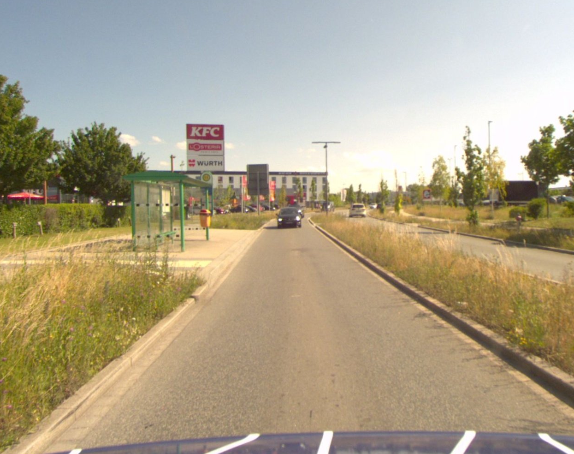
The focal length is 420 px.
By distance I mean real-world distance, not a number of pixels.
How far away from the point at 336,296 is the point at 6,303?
507cm

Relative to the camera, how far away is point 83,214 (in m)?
24.1

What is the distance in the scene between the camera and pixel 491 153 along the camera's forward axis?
35796 mm

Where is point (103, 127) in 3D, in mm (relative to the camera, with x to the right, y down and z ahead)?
(-11398, -6341, 28121)

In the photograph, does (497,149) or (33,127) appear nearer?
(33,127)

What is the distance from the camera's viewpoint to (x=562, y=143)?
22.6 metres

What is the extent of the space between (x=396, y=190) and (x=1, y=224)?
32506mm

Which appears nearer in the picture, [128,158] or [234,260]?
[234,260]

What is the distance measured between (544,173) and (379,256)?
2217cm

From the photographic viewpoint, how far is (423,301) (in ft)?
22.7

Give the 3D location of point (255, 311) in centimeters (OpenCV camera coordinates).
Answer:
(-47, 145, 731)

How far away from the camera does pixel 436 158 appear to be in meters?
48.6

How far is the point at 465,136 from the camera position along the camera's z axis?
23.5m

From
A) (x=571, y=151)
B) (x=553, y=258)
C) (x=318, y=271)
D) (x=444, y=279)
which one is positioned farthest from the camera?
(x=571, y=151)

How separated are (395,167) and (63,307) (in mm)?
39050

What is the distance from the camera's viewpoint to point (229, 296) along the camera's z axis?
28.4 ft

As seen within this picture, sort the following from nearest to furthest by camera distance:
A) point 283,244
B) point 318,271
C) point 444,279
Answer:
point 444,279, point 318,271, point 283,244

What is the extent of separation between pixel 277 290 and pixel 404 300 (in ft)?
8.98

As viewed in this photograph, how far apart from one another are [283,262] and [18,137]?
12.2 meters

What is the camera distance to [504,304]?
4.77 meters

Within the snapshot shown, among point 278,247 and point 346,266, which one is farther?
point 278,247

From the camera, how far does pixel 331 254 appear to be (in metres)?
14.6

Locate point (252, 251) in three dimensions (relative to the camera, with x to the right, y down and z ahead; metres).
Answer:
(-1.21, 0.96, 16.74)
